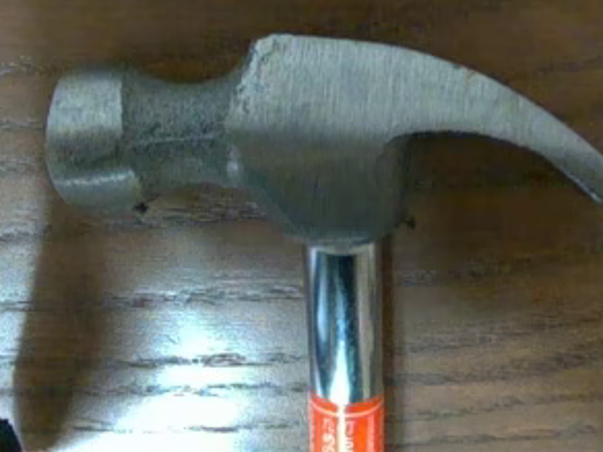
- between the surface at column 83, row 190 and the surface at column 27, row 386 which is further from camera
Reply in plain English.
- Of the surface at column 83, row 190 and the surface at column 27, row 386, the one farther from the camera is the surface at column 27, row 386.
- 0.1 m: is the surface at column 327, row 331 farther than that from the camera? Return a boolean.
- false
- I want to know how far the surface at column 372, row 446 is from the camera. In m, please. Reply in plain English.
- The camera sees the surface at column 372, row 446 at a depth of 0.087 m.
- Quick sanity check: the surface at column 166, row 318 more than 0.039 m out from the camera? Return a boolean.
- true
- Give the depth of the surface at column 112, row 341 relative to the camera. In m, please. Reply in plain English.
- The camera is separated from the surface at column 112, row 341 by 0.097 m.
